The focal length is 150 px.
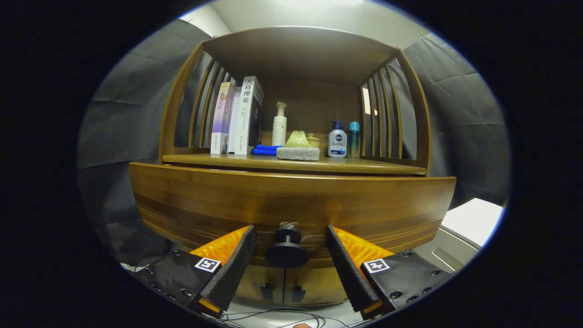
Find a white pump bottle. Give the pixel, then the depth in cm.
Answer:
(279, 125), 43.9 cm

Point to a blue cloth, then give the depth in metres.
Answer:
(266, 148), 0.389 metres

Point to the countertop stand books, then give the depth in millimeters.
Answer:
(239,115), 351 millimeters

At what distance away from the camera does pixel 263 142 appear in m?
0.540

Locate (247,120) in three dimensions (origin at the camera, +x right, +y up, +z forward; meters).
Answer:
(-0.123, 0.148, 0.353)

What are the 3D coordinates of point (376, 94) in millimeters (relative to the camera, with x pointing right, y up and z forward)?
(280, 296, 394)

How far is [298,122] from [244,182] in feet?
1.520

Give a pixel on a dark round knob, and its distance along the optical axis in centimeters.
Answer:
(286, 248), 10.8 centimeters

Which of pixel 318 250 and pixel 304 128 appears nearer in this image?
pixel 318 250

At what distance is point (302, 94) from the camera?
0.530 meters

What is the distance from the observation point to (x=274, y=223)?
147mm

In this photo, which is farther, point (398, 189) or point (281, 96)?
point (281, 96)

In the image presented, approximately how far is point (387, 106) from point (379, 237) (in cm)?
40.1

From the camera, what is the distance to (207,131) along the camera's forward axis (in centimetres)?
37.2

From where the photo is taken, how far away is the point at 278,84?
521 mm

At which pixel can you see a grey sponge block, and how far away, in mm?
[298,153], 225 mm

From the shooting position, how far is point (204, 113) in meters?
0.342

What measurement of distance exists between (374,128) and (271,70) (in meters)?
0.446

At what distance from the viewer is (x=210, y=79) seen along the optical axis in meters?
0.321

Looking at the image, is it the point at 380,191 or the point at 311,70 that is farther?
the point at 311,70

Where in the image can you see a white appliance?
(471,221)

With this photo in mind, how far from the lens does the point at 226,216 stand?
0.146 meters

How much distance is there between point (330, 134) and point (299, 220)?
0.393 m
